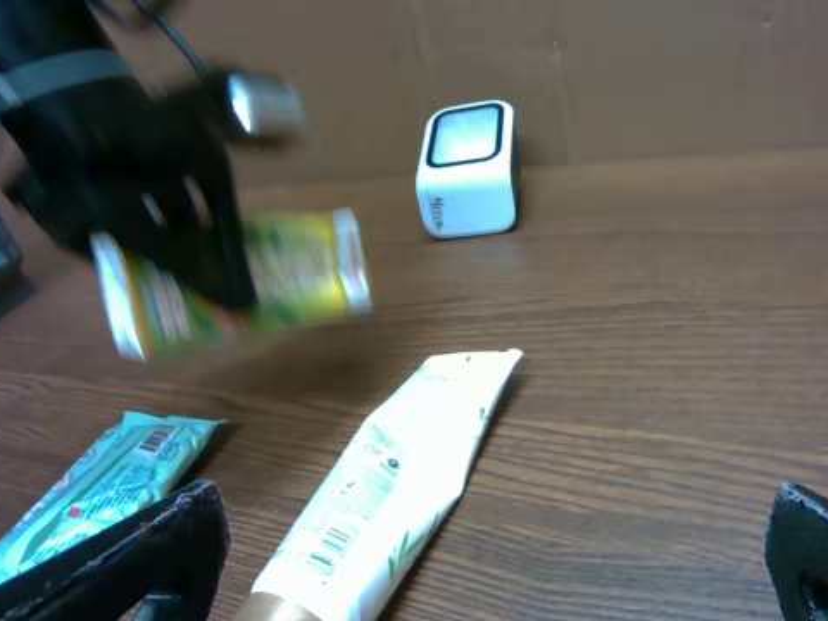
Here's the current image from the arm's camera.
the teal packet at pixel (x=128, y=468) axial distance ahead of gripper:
0.187 metres.
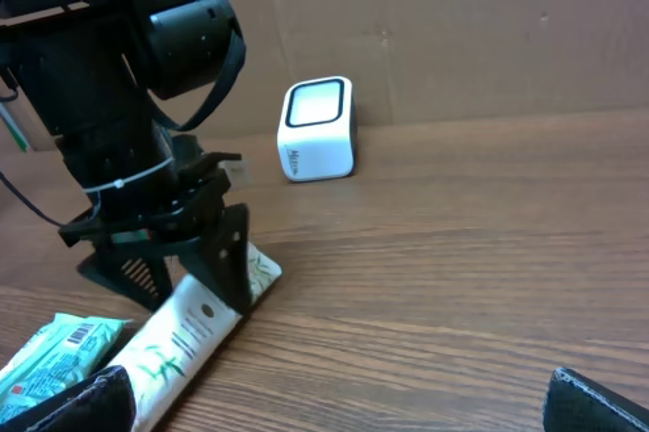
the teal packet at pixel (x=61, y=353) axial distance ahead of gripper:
0.189 metres.
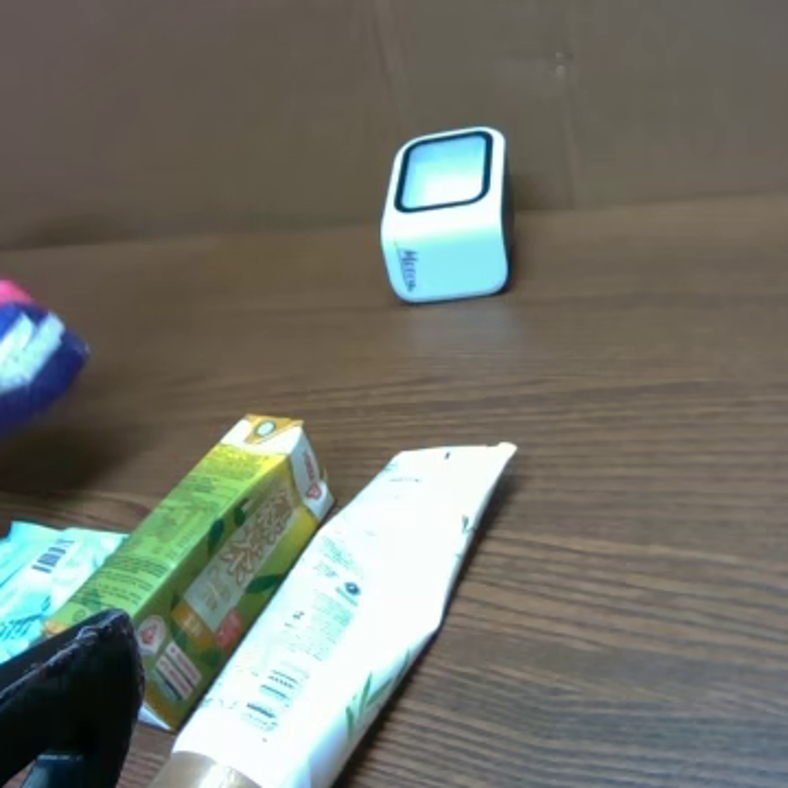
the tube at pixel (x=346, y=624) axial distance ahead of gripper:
0.137 metres.
